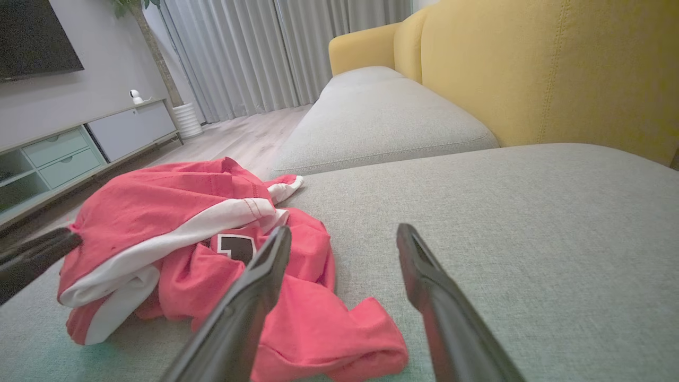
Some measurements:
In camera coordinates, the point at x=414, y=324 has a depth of 0.174 meters.
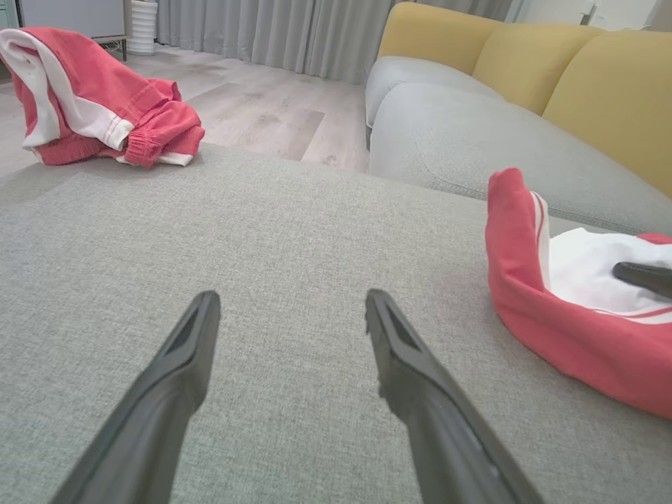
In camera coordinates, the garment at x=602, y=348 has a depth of 0.199 meters.
